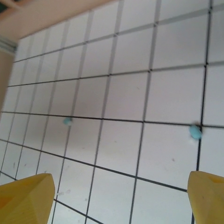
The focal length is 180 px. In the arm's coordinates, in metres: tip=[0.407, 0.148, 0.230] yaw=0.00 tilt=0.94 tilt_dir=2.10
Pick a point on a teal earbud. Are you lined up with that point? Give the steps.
Teal earbud: at (195, 132)
Going straight down, the gripper lands at: (205, 174)
Offset right in the picture ≈ -0.003 m
Offset up in the picture ≈ 0.060 m
Picture right, in the arm's axes = (cos(yaw), sin(yaw)) = (cos(0.00), sin(0.00)) = (1.000, 0.000)
Picture up, in the arm's axes = (-sin(yaw), cos(yaw)) = (0.000, 1.000)
Move = offset right × picture right + offset up × picture up = -0.003 × (1.000, 0.000) + 0.060 × (0.000, 1.000) = (-0.003, 0.060) m
Goal = tip + move = (0.407, 0.148) + (-0.003, 0.060) = (0.404, 0.208) m
Distance to move = √((-0.003)² + 0.060²) = 0.060 m
Lined up (within 0.02 m)? 0.060 ≥ 0.02, so no
